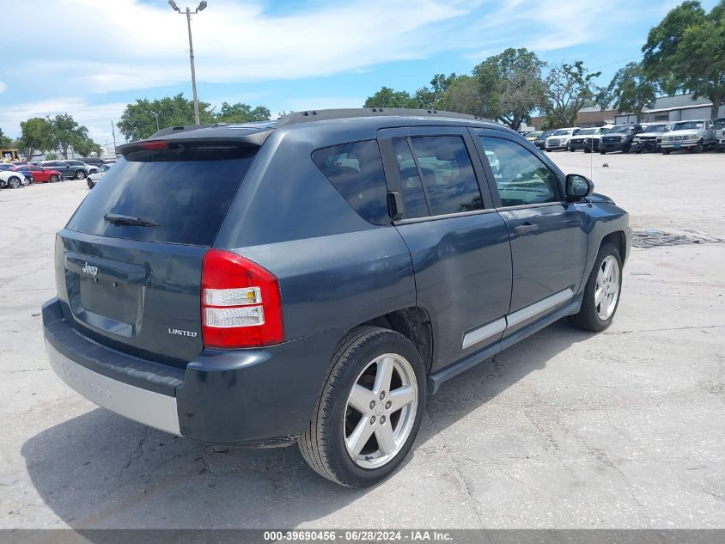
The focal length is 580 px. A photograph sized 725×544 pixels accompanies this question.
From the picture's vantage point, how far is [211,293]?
2.43 m

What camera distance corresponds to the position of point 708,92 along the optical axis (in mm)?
42108

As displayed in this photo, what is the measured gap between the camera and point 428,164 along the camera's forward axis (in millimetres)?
3410

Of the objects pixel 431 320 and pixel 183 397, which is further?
pixel 431 320

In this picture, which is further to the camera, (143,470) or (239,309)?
(143,470)

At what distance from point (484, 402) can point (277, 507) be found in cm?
165

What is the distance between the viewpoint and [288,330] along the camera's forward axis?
2469mm

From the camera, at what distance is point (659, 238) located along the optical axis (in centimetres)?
926

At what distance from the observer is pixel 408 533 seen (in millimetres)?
2623

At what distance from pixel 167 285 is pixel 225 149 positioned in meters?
0.70

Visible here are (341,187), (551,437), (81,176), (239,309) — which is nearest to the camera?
(239,309)

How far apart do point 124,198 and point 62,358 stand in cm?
90

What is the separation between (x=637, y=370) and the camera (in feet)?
14.2

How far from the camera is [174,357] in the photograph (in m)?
2.57

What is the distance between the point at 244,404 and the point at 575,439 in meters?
2.02

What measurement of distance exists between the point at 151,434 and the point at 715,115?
5093 centimetres

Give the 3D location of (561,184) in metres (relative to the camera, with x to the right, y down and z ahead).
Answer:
(1.54, -0.68, 4.54)

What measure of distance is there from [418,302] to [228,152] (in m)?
1.21

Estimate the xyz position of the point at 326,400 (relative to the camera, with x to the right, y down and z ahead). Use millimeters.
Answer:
(-161, 580, 2652)

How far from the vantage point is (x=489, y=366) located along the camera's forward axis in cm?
455

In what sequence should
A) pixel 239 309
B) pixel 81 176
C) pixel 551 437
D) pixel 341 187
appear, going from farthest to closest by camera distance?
pixel 81 176 > pixel 551 437 > pixel 341 187 > pixel 239 309

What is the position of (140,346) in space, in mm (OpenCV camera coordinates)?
(-1023, 344, 2693)
